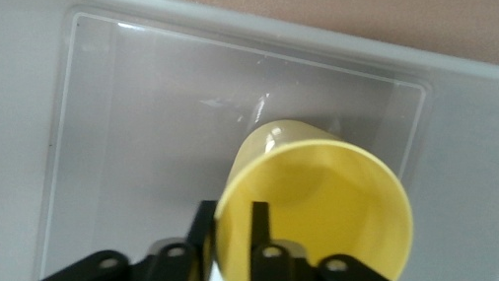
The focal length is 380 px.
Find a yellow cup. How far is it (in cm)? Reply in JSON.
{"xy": [336, 200], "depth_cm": 20.0}
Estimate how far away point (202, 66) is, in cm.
22.6
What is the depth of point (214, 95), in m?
0.228
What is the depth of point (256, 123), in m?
0.229
